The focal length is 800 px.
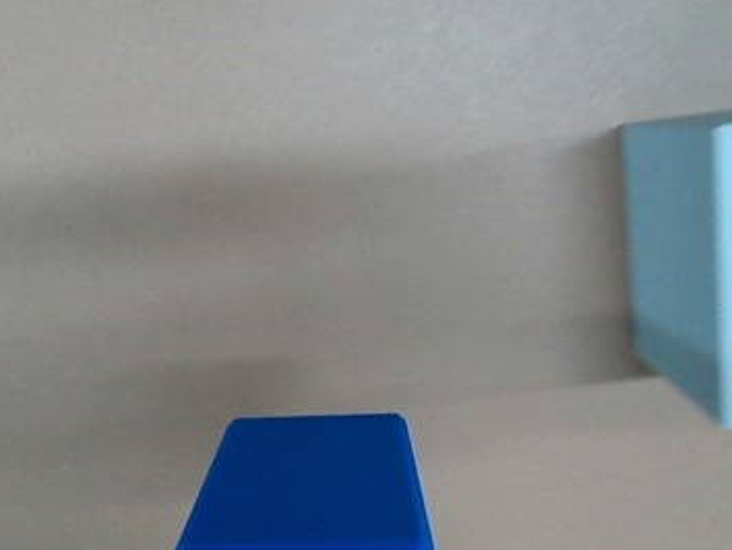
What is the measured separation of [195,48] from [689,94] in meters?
0.181

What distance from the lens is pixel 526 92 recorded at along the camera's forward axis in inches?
11.57

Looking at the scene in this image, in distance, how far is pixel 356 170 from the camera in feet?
0.978

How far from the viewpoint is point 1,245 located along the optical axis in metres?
0.300

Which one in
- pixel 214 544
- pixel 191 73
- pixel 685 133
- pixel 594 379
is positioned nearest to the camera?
pixel 214 544

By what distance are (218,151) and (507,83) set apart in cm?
10.9

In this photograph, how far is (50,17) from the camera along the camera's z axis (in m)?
0.285

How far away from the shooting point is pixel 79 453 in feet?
1.041

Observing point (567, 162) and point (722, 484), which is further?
point (722, 484)

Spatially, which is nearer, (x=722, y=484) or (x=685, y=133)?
(x=685, y=133)

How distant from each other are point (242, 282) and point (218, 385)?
43 mm

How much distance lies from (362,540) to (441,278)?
0.586 feet

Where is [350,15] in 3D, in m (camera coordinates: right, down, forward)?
(-0.006, -0.092, 0.287)

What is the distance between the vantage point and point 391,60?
291mm

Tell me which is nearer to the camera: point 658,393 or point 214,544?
point 214,544

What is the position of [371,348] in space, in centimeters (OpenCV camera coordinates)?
(0.2, 2.9, 31.1)

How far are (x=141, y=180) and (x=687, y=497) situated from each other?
0.832ft

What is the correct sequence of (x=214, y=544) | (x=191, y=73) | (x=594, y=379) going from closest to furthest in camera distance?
(x=214, y=544) < (x=191, y=73) < (x=594, y=379)

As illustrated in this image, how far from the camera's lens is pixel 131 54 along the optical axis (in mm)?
288

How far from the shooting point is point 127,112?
0.292 metres

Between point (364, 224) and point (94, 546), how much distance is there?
0.573 feet

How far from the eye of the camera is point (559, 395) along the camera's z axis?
31.7cm

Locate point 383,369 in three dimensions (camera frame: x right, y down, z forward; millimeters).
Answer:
(7, 37, 313)
